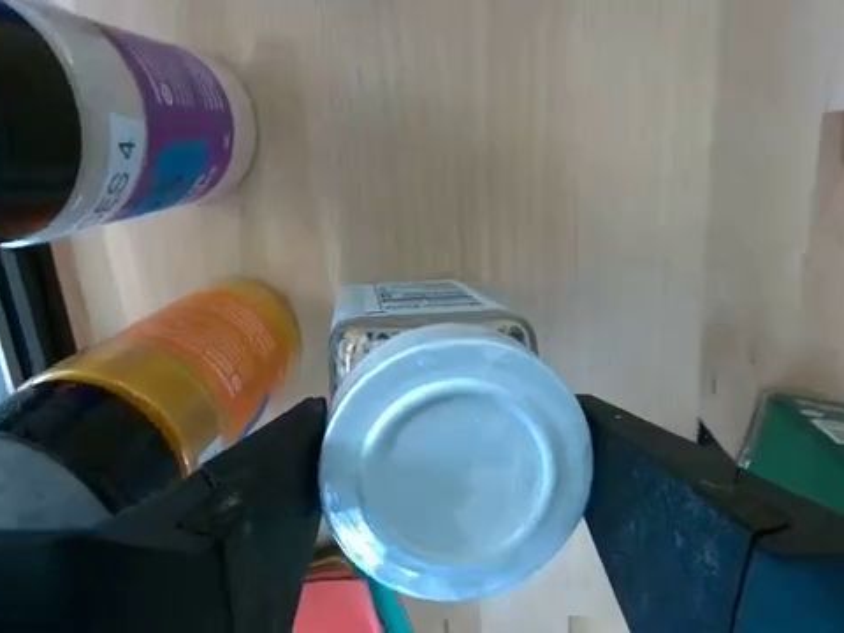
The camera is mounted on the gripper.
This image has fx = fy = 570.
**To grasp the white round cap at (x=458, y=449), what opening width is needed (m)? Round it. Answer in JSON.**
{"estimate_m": 0.04}

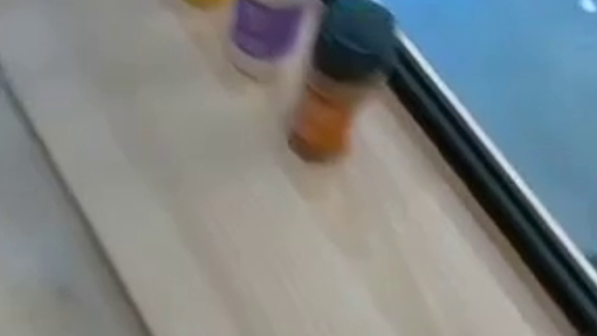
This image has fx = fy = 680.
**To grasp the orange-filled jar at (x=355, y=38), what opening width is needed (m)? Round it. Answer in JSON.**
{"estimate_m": 0.04}

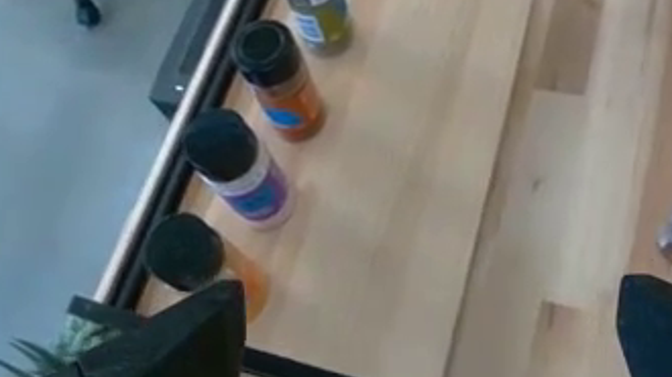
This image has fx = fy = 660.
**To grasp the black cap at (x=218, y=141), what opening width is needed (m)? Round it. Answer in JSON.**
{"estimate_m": 0.05}

